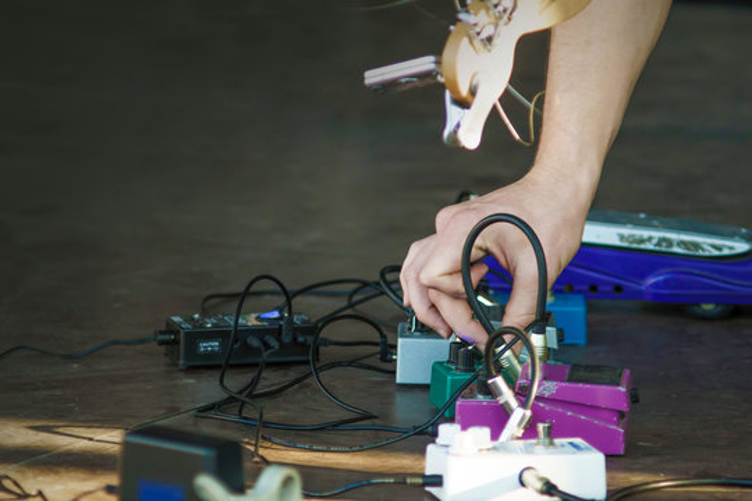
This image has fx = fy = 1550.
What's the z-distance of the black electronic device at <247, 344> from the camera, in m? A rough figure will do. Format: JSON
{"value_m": 1.3}
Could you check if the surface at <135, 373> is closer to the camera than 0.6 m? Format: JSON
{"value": false}
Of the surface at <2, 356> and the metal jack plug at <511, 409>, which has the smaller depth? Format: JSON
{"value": "metal jack plug at <511, 409>"}
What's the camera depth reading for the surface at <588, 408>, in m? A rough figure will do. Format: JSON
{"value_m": 1.1}
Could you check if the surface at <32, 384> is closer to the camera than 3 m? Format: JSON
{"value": true}
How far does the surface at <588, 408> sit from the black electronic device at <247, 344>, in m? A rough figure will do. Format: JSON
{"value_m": 0.4}
